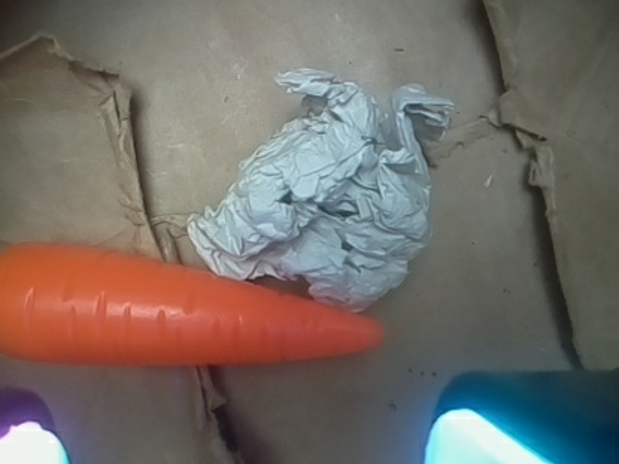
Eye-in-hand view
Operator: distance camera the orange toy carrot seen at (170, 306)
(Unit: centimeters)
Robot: approximately 10.1 cm
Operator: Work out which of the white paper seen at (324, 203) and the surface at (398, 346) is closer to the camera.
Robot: the white paper seen at (324, 203)
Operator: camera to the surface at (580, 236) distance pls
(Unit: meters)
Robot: approximately 0.143 m
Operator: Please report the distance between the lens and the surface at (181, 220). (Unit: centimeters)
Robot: approximately 12.0 cm
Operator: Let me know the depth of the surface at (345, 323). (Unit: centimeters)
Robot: approximately 10.9 cm
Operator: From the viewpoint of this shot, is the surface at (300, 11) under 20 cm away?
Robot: yes
